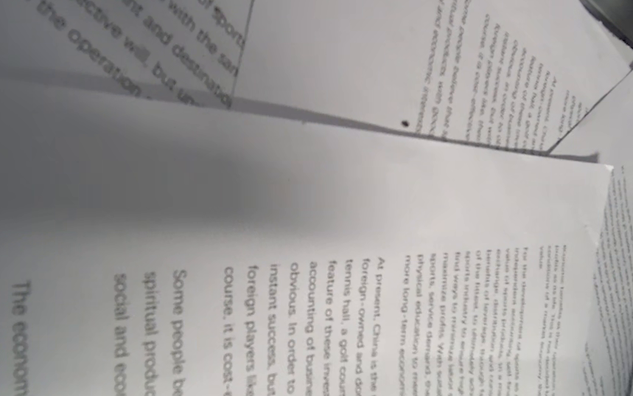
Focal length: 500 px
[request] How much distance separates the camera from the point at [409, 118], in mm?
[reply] about 155 millimetres
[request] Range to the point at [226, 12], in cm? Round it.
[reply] about 12 centimetres
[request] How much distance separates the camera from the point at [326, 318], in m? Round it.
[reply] about 0.13 metres
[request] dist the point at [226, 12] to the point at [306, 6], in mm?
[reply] about 23 millimetres
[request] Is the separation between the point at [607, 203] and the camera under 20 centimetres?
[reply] no
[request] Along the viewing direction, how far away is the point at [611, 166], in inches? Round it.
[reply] about 10 inches
